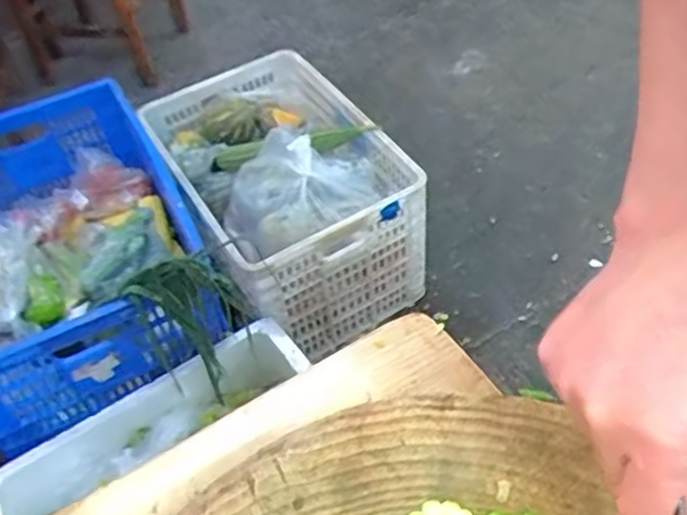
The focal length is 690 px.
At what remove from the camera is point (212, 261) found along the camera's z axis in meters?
1.123

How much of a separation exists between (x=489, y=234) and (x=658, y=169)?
1.365m

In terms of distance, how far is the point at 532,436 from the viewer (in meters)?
0.392

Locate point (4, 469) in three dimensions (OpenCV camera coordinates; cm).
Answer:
(-52.9, 33.0, 109.0)

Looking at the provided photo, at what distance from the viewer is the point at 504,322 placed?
1485 millimetres

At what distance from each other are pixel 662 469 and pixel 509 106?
1725mm

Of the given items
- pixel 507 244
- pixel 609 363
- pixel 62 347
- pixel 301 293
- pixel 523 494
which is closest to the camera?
pixel 609 363

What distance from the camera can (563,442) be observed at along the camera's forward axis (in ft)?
1.275

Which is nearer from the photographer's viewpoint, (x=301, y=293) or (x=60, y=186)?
(x=301, y=293)

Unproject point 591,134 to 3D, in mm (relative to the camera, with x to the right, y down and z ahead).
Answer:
(659, -326, 1807)

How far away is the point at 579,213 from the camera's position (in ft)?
5.400

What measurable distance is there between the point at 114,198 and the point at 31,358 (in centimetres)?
51.0

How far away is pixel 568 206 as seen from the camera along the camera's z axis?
5.452ft

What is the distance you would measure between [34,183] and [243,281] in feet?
2.083

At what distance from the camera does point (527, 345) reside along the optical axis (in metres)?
1.433

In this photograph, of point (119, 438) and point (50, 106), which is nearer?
point (119, 438)

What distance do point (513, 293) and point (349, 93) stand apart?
83.6 centimetres

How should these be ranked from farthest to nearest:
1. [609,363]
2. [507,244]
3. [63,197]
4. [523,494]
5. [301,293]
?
1. [507,244]
2. [63,197]
3. [301,293]
4. [523,494]
5. [609,363]

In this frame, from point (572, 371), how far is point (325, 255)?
0.992 meters

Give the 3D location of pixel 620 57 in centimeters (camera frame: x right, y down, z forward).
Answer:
(81.4, -58.6, 199.7)

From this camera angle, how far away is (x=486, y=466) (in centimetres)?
38.5

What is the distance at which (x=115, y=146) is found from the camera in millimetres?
1487

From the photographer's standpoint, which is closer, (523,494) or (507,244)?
(523,494)
